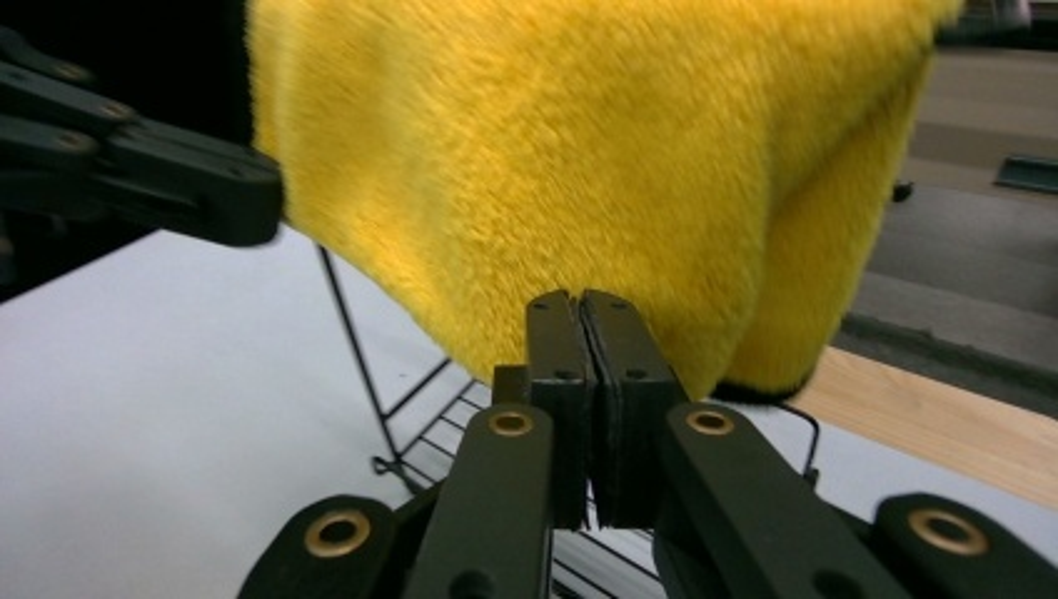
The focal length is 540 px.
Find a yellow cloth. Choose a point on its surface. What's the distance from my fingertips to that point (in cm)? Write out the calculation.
Where the fingertips would meet: at (570, 330), depth ≈ 11.2 cm
Yellow cloth: at (637, 148), depth ≈ 12.2 cm
Ahead = object depth − fingertip depth = 12.2 − 11.2 = 1.0 cm
Right of the fingertips ≈ 1.6 cm
Down from the fingertips ≈ -4.0 cm
Distance = √(ahead² + right² + down²) = √(1.0² + 1.6² + (-4.0)²) = 4.4 cm
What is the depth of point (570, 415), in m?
0.078
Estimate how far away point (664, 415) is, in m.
0.071
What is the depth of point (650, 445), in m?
0.078
